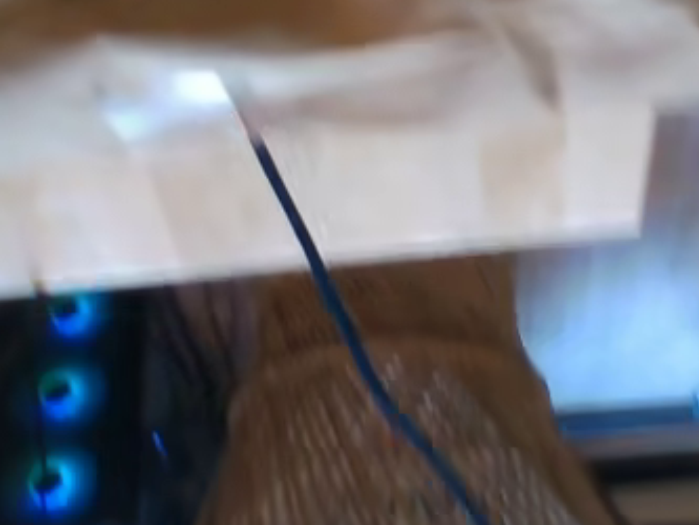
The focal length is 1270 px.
[request] How far back is the surface at (175,330) relative to the surface at (458,204), as seen by the camera? I need it in feet. Round it.
[reply] 4
[request] For this image, determine the depth of the surface at (519,400). I need it in feet. Round it.
[reply] 5
[request] Identify the one closer to the camera: the surface at (47,307) or the surface at (517,456).
[reply] surface at (517,456)
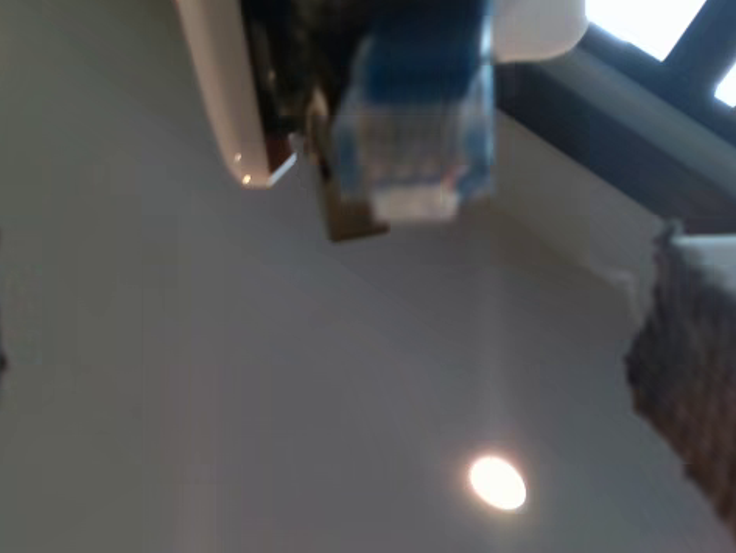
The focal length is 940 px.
[request] How far back is the surface at (624,81) relative to the surface at (476,285), as seen by the camera? I need it in feet. Round it.
[reply] 2
[request] For this image, determine the depth of the surface at (257,396). I need it in feet. Round it.
[reply] 4
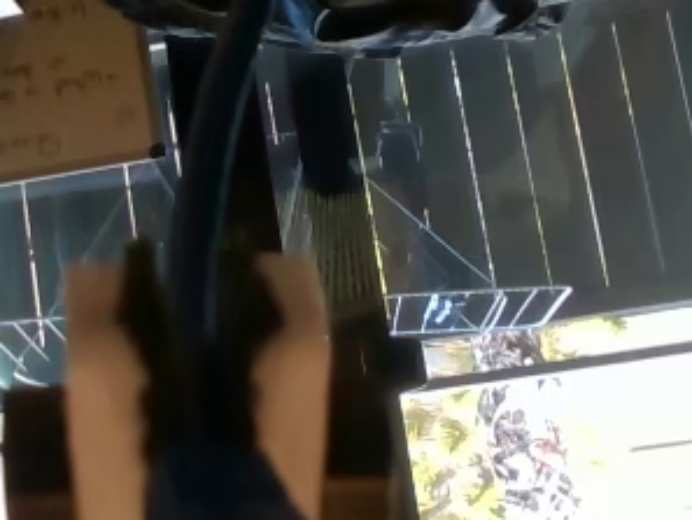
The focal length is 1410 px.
[request] How far back is the surface at (413,66) relative to the surface at (8,150), as seen by the camera? I need it in feet. Round it.
[reply] 2
[request] For this image, determine the depth of the surface at (574,507). I need it in feet. Round it.
[reply] 9
